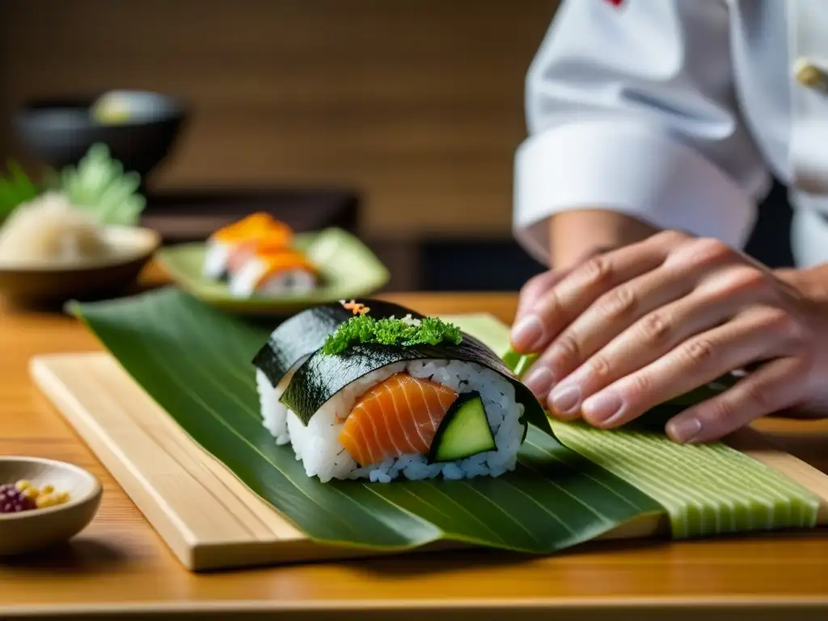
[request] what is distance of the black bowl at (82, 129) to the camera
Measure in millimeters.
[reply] 1315
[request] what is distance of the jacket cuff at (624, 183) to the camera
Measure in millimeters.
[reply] 882
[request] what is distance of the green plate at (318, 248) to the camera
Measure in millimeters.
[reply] 1097
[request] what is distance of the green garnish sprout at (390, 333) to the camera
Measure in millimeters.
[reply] 692
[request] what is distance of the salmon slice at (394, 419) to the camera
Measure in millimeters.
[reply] 680
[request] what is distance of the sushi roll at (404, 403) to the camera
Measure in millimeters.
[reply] 679
